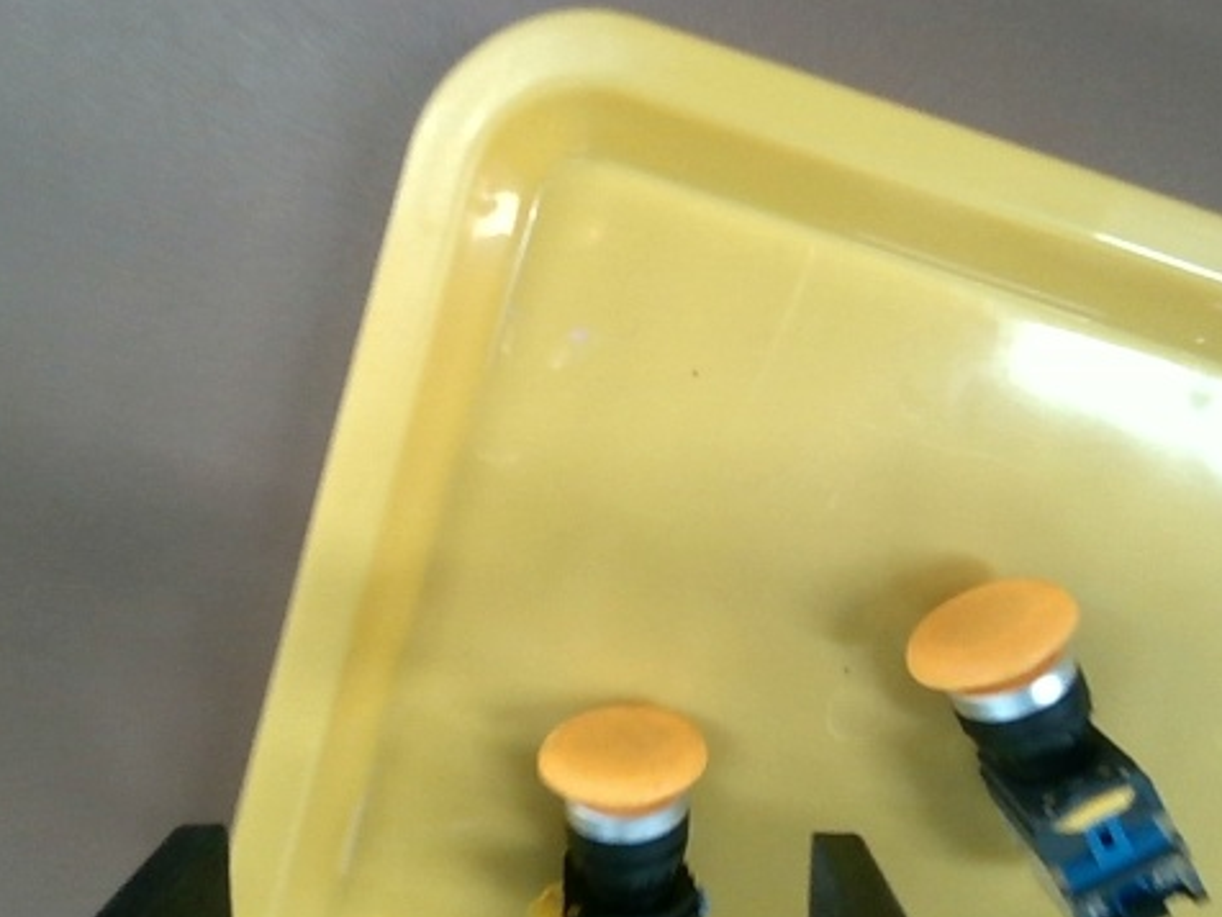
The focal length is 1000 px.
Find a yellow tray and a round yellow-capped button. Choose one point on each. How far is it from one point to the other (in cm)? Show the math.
Yellow tray: pixel (745, 358), depth ≈ 23.4 cm
Round yellow-capped button: pixel (994, 635), depth ≈ 22.6 cm
Difference across the image ≈ 8.5 cm
Depth difference = 23.4 − 22.6 = 0.8 cm
Total distance = √(difference across the image² + depth difference²) = √(8.5² + 0.8²) = 8.5 cm
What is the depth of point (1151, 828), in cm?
22.0
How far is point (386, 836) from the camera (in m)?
0.258
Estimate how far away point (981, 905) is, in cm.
26.3
